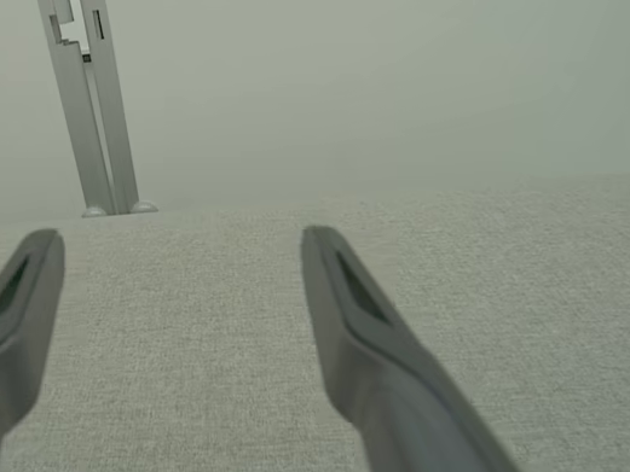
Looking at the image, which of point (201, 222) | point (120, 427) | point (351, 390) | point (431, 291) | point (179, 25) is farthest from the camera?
point (179, 25)

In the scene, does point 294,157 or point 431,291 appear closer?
point 431,291

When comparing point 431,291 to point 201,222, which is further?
point 201,222

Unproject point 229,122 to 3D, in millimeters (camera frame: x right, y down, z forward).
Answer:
(-107, -144, 755)

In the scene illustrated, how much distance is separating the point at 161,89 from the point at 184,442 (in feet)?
1.794

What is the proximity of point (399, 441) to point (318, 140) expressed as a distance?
28.30 inches

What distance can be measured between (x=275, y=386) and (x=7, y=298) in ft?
0.742

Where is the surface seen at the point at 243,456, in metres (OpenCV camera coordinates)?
(-0.031, 0.096, 0.265)

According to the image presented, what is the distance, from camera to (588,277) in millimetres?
390

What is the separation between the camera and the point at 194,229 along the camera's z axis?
1.499 ft

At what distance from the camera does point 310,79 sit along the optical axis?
0.743 meters

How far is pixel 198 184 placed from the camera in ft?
2.590

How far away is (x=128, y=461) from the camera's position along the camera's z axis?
0.258 m

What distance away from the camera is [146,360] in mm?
312

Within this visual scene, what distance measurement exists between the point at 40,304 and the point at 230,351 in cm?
23.9

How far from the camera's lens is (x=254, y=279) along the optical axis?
0.384 m

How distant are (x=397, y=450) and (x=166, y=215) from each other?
43.6 cm

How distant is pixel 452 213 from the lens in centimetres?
47.2

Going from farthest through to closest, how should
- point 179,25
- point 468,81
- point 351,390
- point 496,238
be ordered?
1. point 468,81
2. point 179,25
3. point 496,238
4. point 351,390

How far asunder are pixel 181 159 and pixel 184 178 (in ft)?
0.088

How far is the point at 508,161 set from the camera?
32.63 inches

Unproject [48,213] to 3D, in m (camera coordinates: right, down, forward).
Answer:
(-0.363, -0.029, 0.774)

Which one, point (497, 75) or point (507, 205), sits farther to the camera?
point (497, 75)
